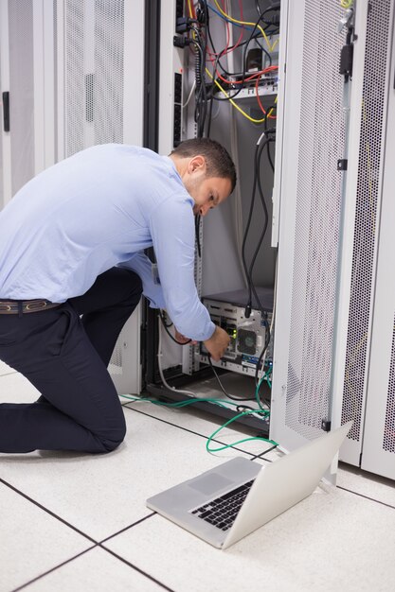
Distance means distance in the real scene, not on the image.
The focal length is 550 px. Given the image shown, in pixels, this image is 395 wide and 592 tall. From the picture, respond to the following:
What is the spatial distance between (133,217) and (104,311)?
0.53 m

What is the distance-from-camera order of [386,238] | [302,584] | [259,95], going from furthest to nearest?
[259,95] > [386,238] > [302,584]

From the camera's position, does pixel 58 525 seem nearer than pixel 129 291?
Yes

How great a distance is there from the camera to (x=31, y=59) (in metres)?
2.77

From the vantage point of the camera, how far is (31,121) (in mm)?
2812

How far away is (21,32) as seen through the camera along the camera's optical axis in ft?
9.29

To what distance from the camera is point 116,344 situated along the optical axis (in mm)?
2434

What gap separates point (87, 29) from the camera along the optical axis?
7.61 ft

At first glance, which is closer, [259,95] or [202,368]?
[259,95]

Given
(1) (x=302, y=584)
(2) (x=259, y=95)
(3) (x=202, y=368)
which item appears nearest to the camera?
(1) (x=302, y=584)

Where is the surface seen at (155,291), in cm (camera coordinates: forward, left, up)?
(219, 17, 2)

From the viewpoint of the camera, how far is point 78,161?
1.81 m

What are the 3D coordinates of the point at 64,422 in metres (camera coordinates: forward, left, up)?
(1.82, 0.44, -0.42)

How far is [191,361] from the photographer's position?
2529 mm

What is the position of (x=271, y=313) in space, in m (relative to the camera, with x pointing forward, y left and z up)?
(2.20, -0.29, -0.07)

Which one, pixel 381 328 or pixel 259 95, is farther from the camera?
pixel 259 95

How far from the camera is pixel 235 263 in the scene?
2.65m

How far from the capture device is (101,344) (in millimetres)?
2168

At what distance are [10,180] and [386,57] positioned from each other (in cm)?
219

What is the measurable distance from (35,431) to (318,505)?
0.91m

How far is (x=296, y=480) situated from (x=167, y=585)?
44cm

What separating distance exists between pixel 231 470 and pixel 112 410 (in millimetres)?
442

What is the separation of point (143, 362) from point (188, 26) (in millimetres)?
1382
